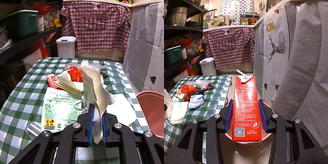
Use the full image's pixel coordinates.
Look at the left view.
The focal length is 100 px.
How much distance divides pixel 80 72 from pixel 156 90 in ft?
1.798

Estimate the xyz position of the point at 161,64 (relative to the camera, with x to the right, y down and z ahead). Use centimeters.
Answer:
(49.1, -11.3, 46.4)

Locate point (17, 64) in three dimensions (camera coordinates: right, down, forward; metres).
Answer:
(-0.399, -0.103, 0.504)

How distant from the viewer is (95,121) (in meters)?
0.098

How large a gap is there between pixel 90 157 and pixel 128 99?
22.0 cm

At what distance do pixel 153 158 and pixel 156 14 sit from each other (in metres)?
0.794

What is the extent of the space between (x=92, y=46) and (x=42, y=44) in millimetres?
607

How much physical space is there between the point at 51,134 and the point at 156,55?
708 millimetres

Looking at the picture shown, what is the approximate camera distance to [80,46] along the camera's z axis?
115.0cm

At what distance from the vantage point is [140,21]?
26.82 inches

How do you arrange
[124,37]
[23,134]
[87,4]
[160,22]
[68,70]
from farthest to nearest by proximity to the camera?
[124,37] → [87,4] → [160,22] → [68,70] → [23,134]

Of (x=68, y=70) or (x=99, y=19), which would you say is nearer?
(x=68, y=70)

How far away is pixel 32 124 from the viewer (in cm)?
21.2

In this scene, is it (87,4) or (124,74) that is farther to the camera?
(87,4)

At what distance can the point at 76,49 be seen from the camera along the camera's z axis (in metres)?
1.118

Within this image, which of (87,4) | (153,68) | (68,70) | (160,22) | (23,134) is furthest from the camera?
(87,4)

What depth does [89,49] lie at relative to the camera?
1.167 metres

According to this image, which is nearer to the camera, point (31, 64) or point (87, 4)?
point (31, 64)

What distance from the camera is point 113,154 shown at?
0.165m

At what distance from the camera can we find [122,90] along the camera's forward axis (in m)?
0.343

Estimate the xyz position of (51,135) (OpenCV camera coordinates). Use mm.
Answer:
(-26, 42, 69)

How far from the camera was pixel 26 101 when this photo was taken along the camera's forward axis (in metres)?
0.297

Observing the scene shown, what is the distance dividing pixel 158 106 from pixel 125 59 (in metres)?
0.831
